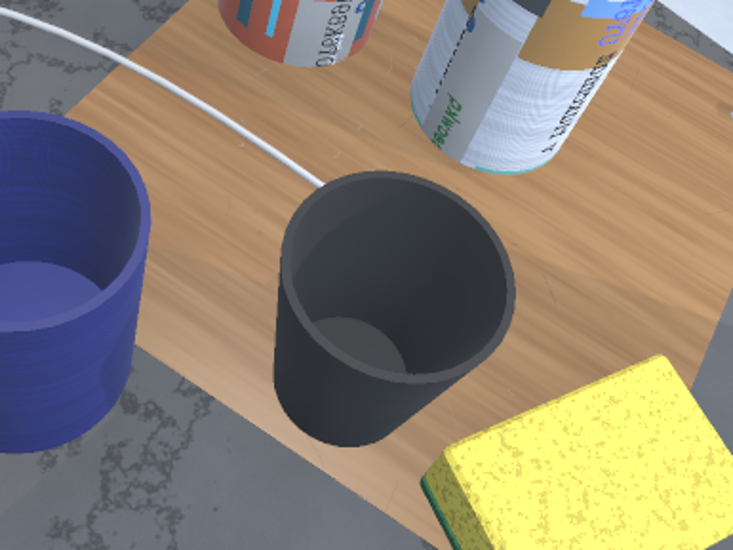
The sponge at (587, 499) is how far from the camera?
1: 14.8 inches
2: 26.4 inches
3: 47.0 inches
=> 1
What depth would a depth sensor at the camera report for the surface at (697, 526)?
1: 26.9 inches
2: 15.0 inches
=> 2
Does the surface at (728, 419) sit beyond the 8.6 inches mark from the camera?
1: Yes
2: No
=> 1
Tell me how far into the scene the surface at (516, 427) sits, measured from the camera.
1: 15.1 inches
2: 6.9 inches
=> 1
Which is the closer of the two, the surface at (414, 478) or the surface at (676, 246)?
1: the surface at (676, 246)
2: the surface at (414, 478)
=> 2
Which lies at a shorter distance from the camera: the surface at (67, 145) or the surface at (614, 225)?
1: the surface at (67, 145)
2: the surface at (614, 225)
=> 1
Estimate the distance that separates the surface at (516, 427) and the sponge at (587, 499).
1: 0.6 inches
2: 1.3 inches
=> 2
